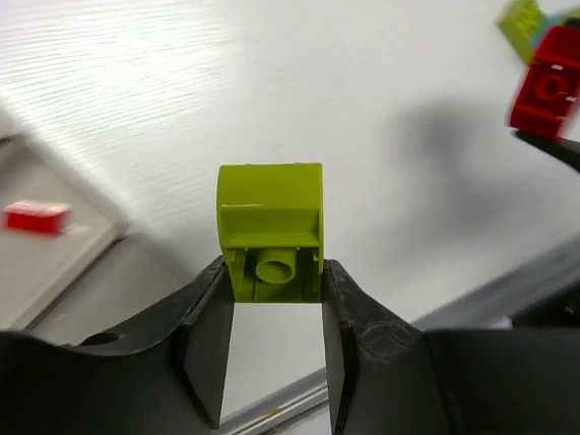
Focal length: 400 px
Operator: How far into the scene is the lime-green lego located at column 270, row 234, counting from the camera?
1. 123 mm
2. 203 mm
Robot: 1
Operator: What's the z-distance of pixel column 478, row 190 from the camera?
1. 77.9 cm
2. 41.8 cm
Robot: 2
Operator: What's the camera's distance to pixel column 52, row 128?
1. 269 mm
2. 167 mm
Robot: 1
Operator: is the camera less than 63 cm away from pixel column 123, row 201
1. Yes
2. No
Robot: 1
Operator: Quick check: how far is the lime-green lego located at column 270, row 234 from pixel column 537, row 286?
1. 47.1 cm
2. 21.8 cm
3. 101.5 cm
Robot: 1
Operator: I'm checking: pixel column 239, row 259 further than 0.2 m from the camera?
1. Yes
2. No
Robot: 2
